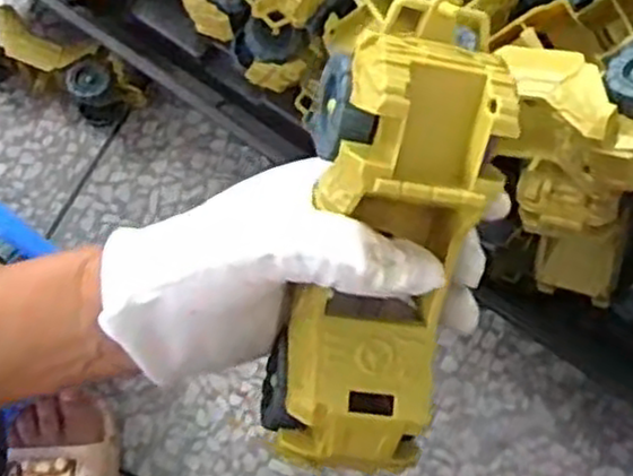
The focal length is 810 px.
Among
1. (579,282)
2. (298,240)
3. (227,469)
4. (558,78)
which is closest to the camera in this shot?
(298,240)

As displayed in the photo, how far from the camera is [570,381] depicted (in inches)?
27.15

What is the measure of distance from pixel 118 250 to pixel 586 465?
20.23 inches

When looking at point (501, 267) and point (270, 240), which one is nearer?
point (270, 240)

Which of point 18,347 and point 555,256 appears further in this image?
point 555,256

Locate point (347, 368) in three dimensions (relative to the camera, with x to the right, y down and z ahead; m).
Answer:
(0.011, 0.046, 0.289)

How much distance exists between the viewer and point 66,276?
29.5 centimetres

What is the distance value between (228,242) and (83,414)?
1.437 ft

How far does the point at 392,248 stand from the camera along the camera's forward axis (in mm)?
274

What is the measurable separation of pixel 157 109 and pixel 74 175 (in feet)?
0.318

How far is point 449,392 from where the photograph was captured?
0.690 metres

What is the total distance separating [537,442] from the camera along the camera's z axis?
0.677 metres

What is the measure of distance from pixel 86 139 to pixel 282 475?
34.3cm

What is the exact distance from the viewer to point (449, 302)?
312 mm

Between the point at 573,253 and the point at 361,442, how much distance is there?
289 mm

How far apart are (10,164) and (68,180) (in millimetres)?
56

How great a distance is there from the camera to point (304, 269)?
26.5 centimetres

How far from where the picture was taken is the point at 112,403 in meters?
0.674

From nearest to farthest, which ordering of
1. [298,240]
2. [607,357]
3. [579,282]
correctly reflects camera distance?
[298,240] < [579,282] < [607,357]

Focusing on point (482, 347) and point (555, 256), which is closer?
point (555, 256)

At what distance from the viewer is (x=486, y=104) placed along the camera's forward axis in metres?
0.257

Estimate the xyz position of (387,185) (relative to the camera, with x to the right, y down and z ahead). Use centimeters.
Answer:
(2.2, -1.6, 25.5)

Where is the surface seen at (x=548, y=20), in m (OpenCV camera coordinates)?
(0.131, -0.123, 0.457)
